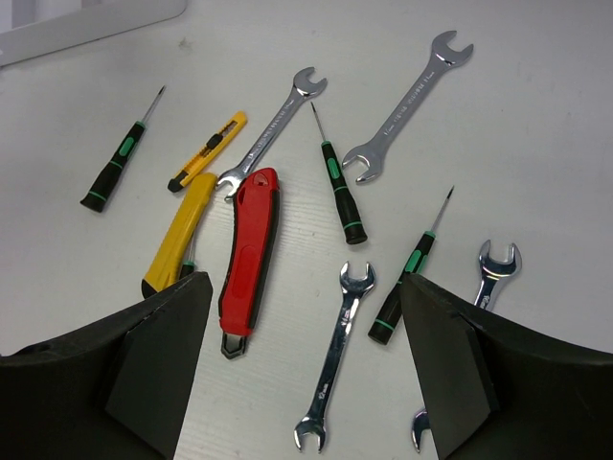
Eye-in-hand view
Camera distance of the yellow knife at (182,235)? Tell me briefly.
About 32 centimeters from the camera.
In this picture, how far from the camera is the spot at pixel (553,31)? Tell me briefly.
Roughly 35 centimeters from the viewpoint.
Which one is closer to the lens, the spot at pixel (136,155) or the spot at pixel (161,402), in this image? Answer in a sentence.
The spot at pixel (161,402) is the nearer one.
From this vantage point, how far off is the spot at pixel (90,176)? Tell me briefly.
Approximately 37 centimeters.
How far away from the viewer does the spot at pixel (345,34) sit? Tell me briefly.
38 centimeters.
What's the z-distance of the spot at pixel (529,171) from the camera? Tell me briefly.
Roughly 32 centimeters from the viewpoint.
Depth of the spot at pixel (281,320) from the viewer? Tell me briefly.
Around 30 centimeters.
